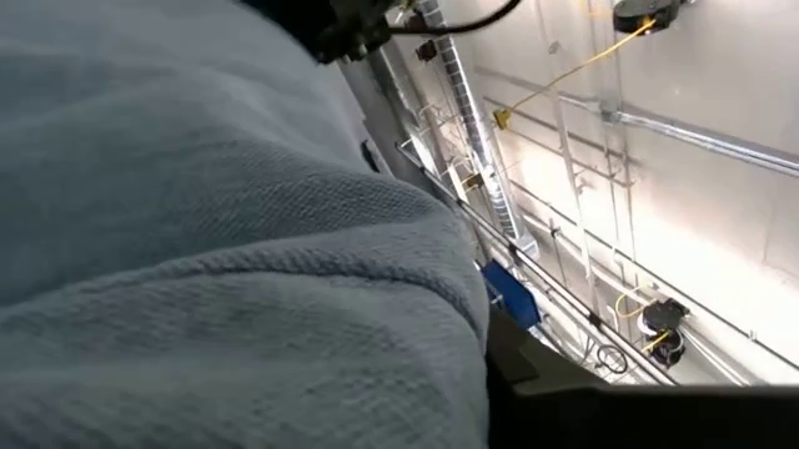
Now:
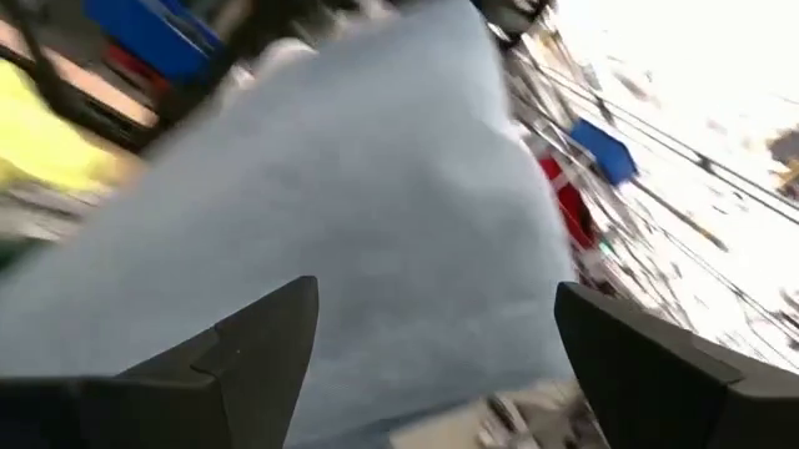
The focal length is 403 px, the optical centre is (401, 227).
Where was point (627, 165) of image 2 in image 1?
[531, 308]
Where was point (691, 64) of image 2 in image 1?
[585, 229]
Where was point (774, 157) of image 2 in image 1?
[646, 322]
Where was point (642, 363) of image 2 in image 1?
on the gripper
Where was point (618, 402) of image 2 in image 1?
on the gripper
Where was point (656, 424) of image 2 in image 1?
on the gripper
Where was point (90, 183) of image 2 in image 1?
out of view
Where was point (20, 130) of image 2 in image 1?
out of view
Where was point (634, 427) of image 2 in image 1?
on the gripper
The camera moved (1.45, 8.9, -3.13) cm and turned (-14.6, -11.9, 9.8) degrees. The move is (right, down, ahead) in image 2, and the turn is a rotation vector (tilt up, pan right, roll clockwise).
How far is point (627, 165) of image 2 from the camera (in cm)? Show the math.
In image 1: (531, 308)
Lens distortion: small
Corrected for the turn = (531, 308) rotated by (14.6, 11.9, -9.8) degrees = (634, 174)
Disparity in y = 174 − 165 = 9 px, too small to triangulate
Estimated depth ≈ 268.5 cm
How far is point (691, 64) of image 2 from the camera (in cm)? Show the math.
In image 1: (585, 229)
Lens distortion: small
Corrected for the turn = (585, 229) rotated by (14.6, 11.9, -9.8) degrees = (698, 71)
Disparity in x = 698 − 691 = 7 px, too small to triangulate
Estimated depth ≈ 313.6 cm
